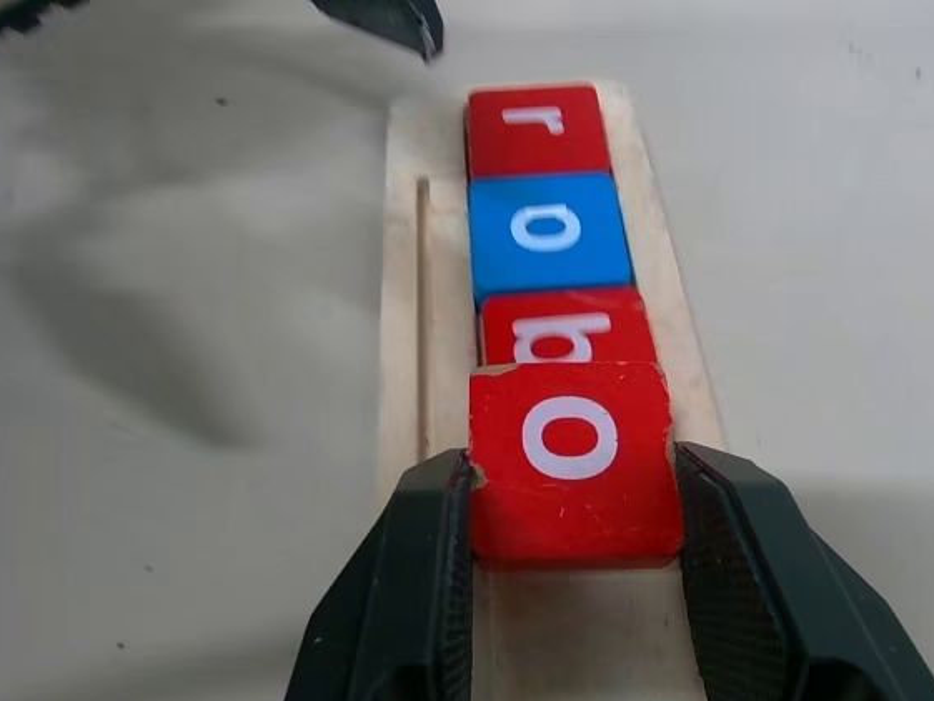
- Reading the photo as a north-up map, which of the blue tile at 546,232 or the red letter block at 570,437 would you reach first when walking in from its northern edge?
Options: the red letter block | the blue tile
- the blue tile
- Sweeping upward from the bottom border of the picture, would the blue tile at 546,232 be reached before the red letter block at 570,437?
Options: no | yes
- no
